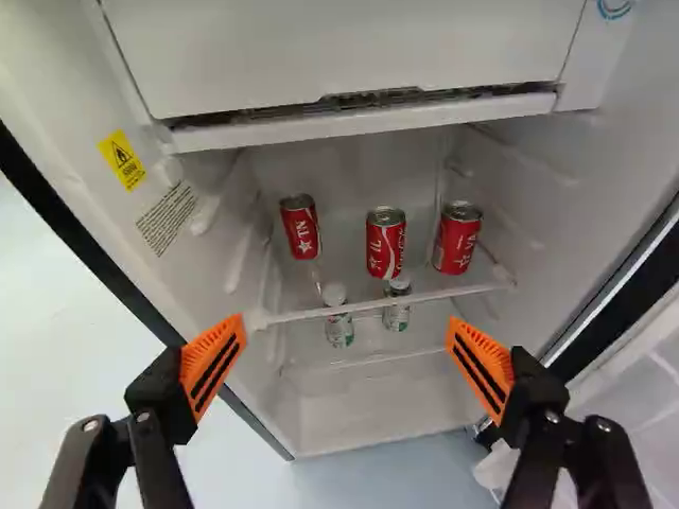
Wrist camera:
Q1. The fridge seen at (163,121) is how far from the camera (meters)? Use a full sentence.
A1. From the viewpoint of this photo, the fridge seen at (163,121) is 0.193m away.

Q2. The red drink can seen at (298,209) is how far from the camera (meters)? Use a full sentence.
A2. From the viewpoint of this photo, the red drink can seen at (298,209) is 0.389m away.

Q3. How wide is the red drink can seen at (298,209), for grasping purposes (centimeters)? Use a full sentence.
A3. Side to side, the width of the red drink can seen at (298,209) is about 5.3cm.

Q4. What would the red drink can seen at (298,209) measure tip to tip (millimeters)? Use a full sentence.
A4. The maximum extent of the red drink can seen at (298,209) is roughly 109mm.

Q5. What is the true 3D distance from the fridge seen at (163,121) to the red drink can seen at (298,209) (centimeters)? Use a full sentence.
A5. A string stretched from the fridge seen at (163,121) to the red drink can seen at (298,209) would measure 20.8cm.

